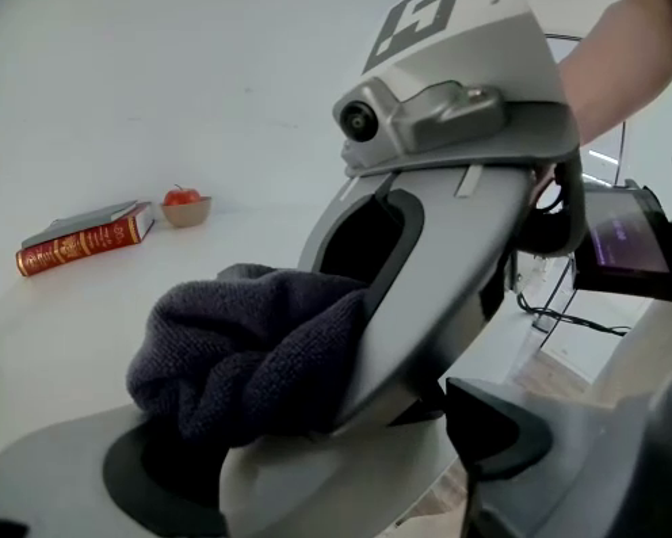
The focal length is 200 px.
### Say how far the spot at (394, 390) is from the spot at (175, 273). Answer in millimetres. Answer in JSON.
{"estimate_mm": 266}

### Work out how far the spot at (175, 273) is from the camera's viewpoint. Answer in millimetres. Answer in JSON.
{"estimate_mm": 211}

### Can you tell how far the spot at (419, 147) is from the camera, in millimetres? Answer in JSON.
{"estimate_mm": 87}

### From the camera's point of view, is the spot at (394, 390) more than 95 mm away? Answer in JSON.
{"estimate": false}

### Do you think the spot at (453, 174) or the spot at (195, 194) is closer to the camera? Answer in JSON.
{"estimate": "spot at (453, 174)"}

### Tell me if the spot at (512, 331) is beyond 80 mm from the camera. Answer in JSON.
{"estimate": true}

### Next, the distance between the spot at (512, 331) and the spot at (453, 174). Answer in millimetres. Answer in JSON.
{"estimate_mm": 207}

### How far do you reckon the spot at (195, 194) is from the spot at (198, 320), in millimetres? Answer in JSON.
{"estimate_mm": 455}

